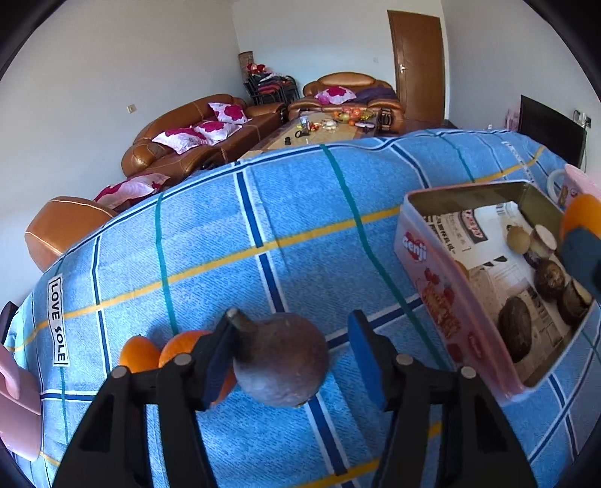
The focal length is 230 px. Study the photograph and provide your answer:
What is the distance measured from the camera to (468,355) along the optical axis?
8.6 cm

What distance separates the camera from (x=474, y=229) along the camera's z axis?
162 millimetres

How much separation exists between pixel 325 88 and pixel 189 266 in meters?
3.57

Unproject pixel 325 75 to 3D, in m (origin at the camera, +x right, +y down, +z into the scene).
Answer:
(0.511, -2.941, 2.843)

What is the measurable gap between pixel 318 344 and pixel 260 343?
0.03m

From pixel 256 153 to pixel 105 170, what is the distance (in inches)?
60.28

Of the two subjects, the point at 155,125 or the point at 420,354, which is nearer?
the point at 420,354

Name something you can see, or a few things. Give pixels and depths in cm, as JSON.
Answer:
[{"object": "brownish-purple stemmed fruit", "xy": [282, 360], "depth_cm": 9.0}, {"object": "blue plaid tabletop", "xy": [300, 225], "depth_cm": 16.9}]

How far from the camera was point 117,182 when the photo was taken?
1.63 metres

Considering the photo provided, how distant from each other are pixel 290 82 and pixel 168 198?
387.6 centimetres

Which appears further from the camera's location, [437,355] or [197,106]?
[197,106]

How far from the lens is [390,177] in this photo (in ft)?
0.58

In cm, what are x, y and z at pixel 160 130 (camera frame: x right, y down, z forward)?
(-130.1, -123.3, 171.7)

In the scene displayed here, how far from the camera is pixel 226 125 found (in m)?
1.98

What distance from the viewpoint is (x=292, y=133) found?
143.7 centimetres

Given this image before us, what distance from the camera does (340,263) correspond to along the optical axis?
0.17 meters

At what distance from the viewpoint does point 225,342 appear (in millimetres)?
87
